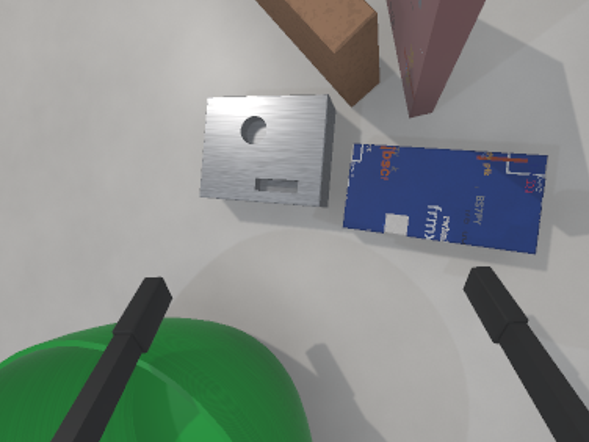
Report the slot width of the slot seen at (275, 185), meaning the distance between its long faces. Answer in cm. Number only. 0.6
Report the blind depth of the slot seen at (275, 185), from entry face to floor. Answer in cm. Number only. 0.6
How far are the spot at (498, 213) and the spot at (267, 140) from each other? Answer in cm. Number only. 11.3
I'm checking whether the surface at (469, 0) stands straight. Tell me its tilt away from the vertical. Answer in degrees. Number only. 0
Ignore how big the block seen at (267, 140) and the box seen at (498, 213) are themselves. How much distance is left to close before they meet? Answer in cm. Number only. 1.1
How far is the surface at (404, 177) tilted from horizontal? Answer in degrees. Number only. 0
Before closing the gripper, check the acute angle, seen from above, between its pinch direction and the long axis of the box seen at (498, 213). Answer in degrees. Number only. 9
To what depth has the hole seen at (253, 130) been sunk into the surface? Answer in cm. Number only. 0.7
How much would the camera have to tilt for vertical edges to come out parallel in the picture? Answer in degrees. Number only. 72
